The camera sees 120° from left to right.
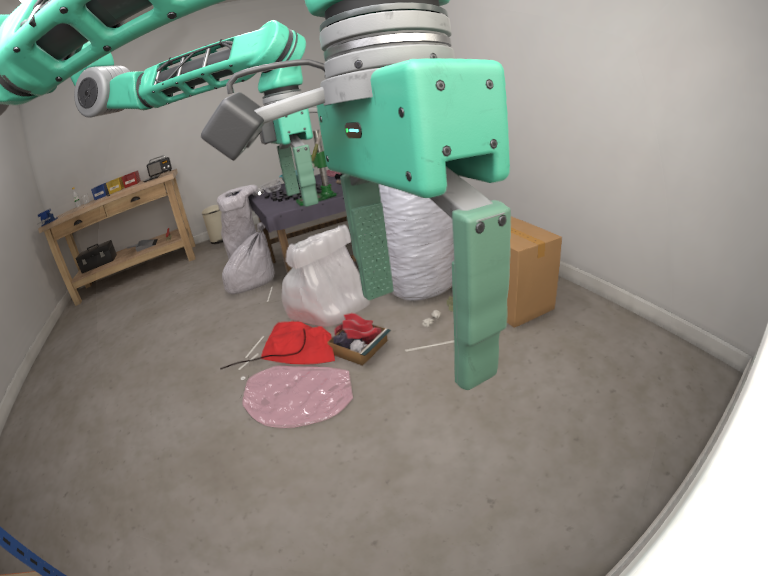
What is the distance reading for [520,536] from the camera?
33.63 inches

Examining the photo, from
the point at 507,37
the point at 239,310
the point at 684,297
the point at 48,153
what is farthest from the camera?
the point at 48,153

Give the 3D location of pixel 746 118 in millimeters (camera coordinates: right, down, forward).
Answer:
(1434, -670, 820)

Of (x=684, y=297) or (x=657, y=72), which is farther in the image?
(x=684, y=297)

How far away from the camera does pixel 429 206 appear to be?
182.2 cm

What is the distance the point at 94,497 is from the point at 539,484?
1735 millimetres

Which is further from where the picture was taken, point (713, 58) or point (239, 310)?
point (239, 310)

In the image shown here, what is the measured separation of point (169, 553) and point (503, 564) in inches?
42.05

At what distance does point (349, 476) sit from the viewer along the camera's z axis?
1143mm

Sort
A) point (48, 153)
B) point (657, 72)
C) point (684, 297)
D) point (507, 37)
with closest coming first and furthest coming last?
point (657, 72) → point (684, 297) → point (507, 37) → point (48, 153)

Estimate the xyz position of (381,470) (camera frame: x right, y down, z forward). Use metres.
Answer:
(-0.009, 0.627, 1.152)

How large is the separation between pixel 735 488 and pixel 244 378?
1818mm

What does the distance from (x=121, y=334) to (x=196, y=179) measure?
2005 millimetres

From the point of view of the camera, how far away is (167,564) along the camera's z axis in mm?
816

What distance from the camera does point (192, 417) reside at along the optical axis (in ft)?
4.738

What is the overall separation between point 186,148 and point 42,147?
171.9cm

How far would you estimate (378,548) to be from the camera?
89.4 cm

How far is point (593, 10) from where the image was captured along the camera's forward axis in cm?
121.4

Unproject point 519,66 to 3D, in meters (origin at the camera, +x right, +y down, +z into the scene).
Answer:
(0.802, -1.311, 1.792)

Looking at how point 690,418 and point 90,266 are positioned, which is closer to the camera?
point 690,418

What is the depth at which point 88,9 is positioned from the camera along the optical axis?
0.381 ft

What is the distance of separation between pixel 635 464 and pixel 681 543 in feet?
4.224

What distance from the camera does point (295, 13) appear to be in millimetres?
3204
